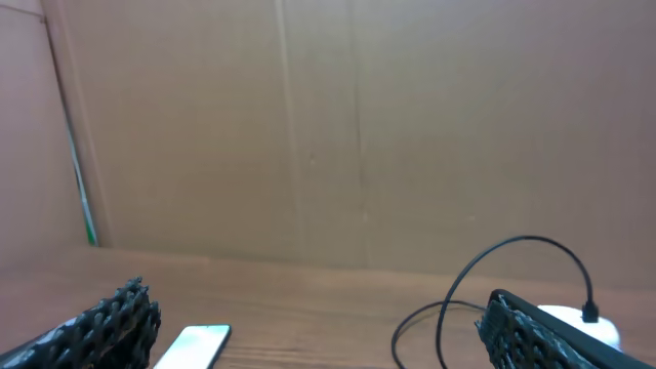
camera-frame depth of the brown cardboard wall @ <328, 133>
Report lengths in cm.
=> Roughly 64.0 centimeters.
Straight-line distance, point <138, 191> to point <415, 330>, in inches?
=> About 30.0 inches apart.
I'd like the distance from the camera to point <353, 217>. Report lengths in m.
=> Maybe 0.658 meters.
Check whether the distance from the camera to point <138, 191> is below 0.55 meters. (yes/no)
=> No
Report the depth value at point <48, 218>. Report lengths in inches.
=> Point <48, 218> sits about 36.1 inches away.
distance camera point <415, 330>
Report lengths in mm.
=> It's about 462 millimeters away.
